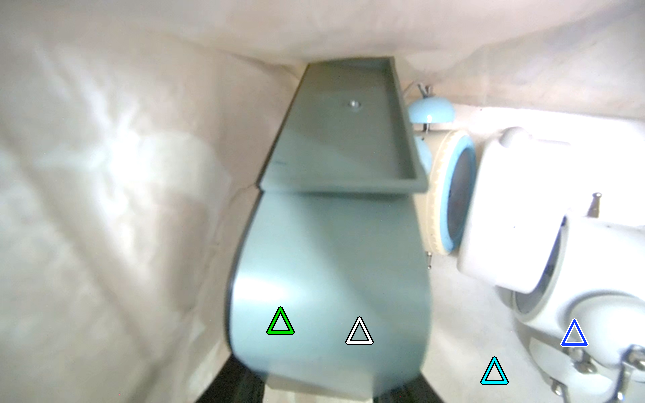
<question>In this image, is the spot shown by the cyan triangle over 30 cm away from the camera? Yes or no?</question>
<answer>no</answer>
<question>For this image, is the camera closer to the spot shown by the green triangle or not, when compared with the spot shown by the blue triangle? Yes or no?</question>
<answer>yes</answer>
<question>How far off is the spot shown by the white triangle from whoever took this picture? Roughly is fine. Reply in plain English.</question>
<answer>From where the picture was taken, the spot shown by the white triangle is about 5 cm away.</answer>
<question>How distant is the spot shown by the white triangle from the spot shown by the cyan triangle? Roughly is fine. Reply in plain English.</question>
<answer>The 3D distance between the spot shown by the cyan triangle and the spot shown by the white triangle comes to 18 cm.</answer>
